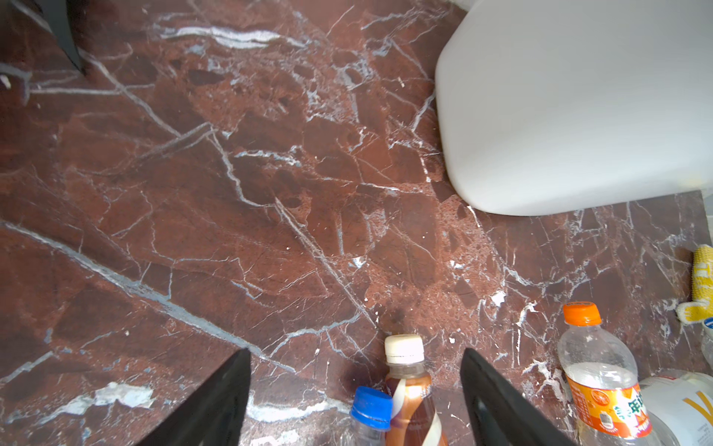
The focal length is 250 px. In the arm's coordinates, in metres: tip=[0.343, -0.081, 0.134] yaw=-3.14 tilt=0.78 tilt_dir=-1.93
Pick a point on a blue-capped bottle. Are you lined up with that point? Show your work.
Blue-capped bottle: pixel (372, 404)
Spot straight below the gripper: (302, 326)
Error right in the picture ≈ 0.048 m
Error up in the picture ≈ -0.050 m
Picture right, in the arm's axes = (cos(yaw), sin(yaw)) = (cos(-3.14), sin(-3.14)) = (-1.000, -0.002)
Picture up, in the arm's axes = (-sin(yaw), cos(yaw)) = (0.002, -1.000)
Move = error right · picture right + error up · picture up = 0.048 · (-1.000, -0.002) + (-0.050) · (0.002, -1.000) = (-0.048, 0.050) m
Goal = tip + move = (0.343, -0.081) + (-0.048, 0.050) = (0.295, -0.031) m
Length of the move = √((-0.048)² + 0.050²) = 0.069 m
Lined up (within 0.02 m)? 0.069 ≥ 0.02, so no
